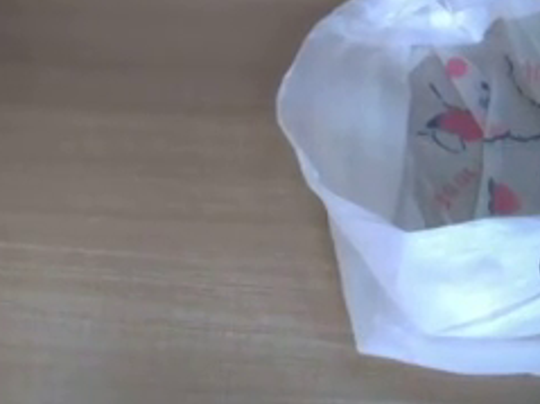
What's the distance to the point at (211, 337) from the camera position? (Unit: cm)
It's roughly 46.5 cm from the lens.
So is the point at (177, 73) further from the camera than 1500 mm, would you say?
nope
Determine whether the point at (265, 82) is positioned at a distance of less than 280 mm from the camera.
nope
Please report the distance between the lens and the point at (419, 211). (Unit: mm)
541 mm.
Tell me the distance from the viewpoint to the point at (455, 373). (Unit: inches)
Roughly 18.3 in from the viewpoint.
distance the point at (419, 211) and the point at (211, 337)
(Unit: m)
Roughly 0.175 m.
